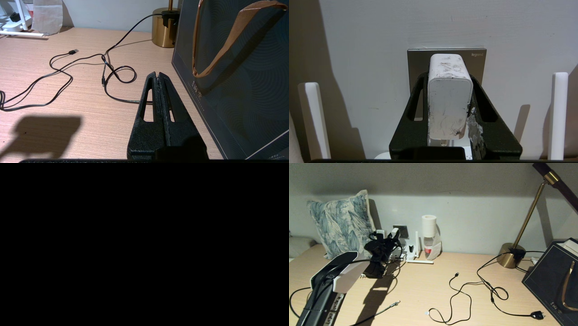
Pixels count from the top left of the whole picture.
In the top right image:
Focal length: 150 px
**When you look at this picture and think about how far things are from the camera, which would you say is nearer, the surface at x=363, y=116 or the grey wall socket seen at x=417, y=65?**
grey wall socket seen at x=417, y=65

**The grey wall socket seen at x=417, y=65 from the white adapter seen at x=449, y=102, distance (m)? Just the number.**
0.082

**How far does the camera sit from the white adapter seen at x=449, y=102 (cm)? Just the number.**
10.2

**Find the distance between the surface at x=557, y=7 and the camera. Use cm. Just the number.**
15.8

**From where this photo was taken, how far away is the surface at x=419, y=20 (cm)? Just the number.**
16.0

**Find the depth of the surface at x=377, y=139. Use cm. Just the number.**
22.8

